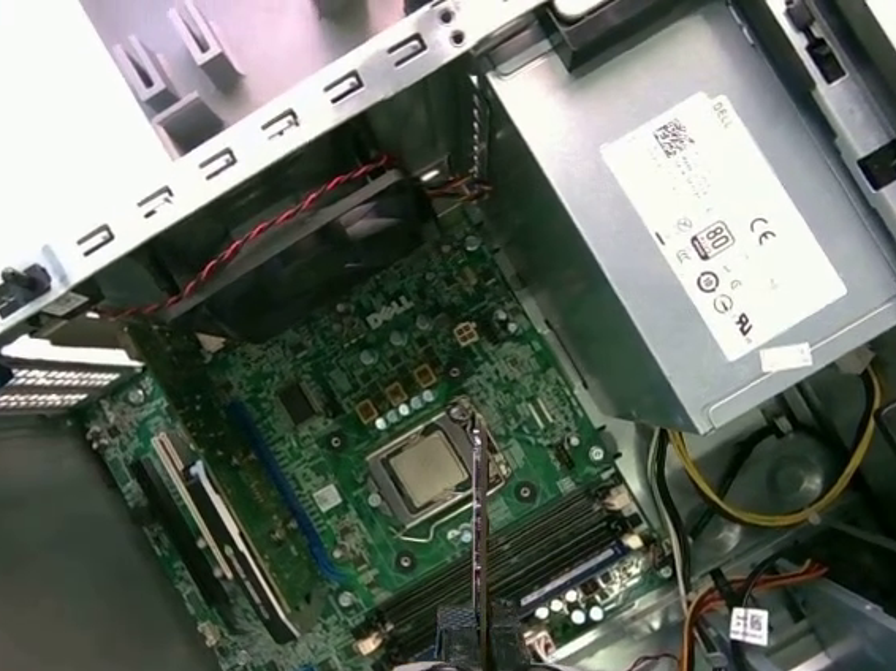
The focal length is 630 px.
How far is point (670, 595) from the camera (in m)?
0.34
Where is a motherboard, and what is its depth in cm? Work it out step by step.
Pixel: (292, 470)
Edges: (174, 583), (562, 369)
Size in the image = √((562 - 174)² + (583 - 369)²) = 443 px
Actual size ≈ 24.3 cm
Depth = focal length · actual size / size in the image = 630 · 24.3 / 443 = 34.6 cm
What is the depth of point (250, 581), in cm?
27.2
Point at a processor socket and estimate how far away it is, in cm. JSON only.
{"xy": [421, 475], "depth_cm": 33.4}
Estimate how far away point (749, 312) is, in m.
0.19
